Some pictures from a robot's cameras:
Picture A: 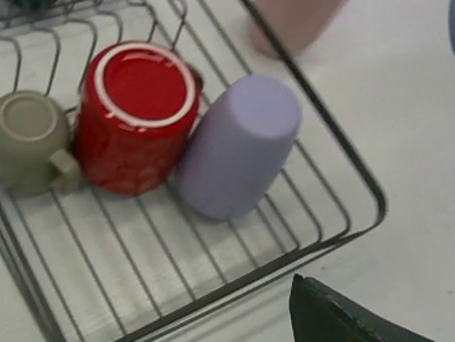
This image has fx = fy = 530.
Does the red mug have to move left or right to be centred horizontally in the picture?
right

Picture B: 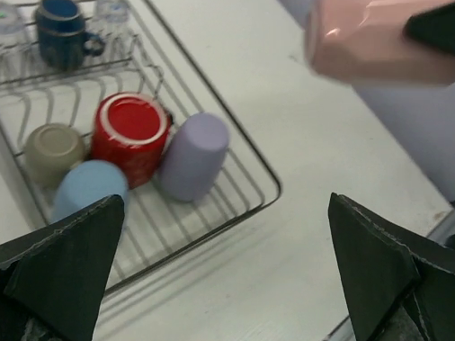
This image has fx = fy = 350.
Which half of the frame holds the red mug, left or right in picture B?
left

